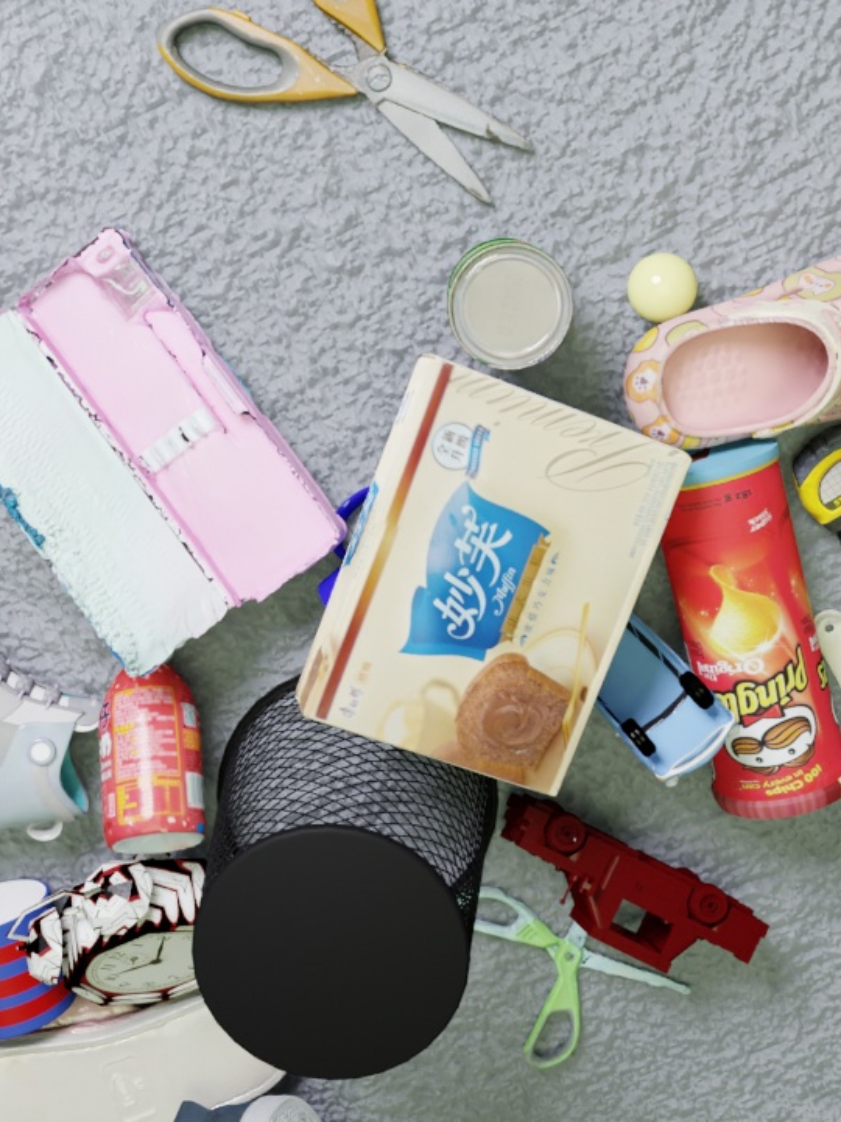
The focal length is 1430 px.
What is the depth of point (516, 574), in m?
0.761
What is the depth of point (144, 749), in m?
0.846
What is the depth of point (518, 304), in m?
0.764
